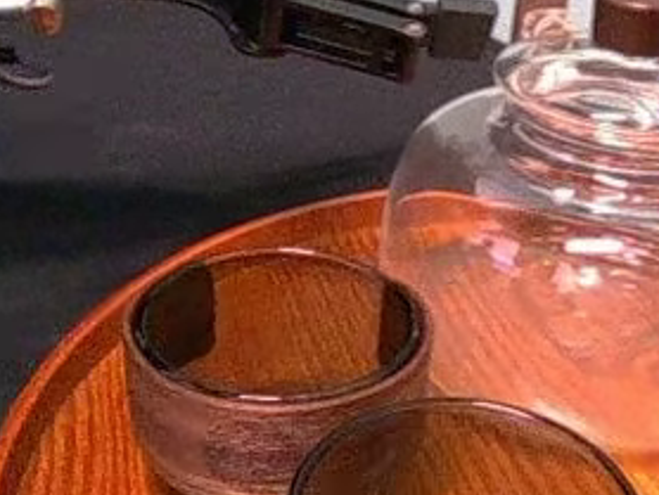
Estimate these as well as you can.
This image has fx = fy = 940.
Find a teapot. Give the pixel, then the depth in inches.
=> column 612, row 249, 9.5 inches
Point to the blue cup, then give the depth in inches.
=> This image doesn't seem to have a blue cup in it.
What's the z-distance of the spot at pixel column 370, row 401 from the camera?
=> 7.8 inches.
